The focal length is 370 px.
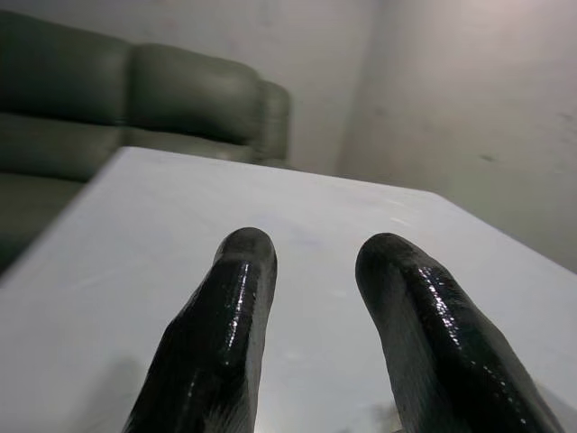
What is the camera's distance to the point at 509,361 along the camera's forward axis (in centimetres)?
5.9

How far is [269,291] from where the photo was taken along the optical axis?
0.288ft

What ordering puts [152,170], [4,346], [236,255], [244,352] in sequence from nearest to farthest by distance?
[244,352] → [236,255] → [4,346] → [152,170]

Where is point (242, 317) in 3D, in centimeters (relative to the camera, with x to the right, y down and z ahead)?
(-0.9, 1.8, 6.3)

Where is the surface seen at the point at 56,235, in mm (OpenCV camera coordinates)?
(-237, 21, 363)

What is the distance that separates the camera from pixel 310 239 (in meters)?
0.50

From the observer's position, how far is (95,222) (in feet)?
1.34

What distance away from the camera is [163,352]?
60 mm

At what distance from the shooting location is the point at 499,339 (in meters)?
0.06

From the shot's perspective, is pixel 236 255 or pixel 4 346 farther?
pixel 4 346

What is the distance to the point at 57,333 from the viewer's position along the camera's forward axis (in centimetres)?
24.5

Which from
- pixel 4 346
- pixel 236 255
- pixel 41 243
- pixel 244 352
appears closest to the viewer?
pixel 244 352

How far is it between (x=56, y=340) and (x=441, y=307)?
0.26 m

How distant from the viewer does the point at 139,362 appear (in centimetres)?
23.6

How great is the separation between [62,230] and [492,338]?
41.6 cm

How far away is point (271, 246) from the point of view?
0.10 meters

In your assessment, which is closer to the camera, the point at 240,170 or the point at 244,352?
the point at 244,352

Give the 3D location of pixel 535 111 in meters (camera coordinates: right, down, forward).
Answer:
(0.627, -0.268, 0.954)

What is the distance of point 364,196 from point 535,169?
0.50 meters

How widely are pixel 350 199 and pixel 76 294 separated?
1.830 feet

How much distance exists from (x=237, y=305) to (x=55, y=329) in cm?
24.5

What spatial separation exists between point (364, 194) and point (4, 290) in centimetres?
65.4

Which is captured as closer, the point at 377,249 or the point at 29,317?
the point at 377,249
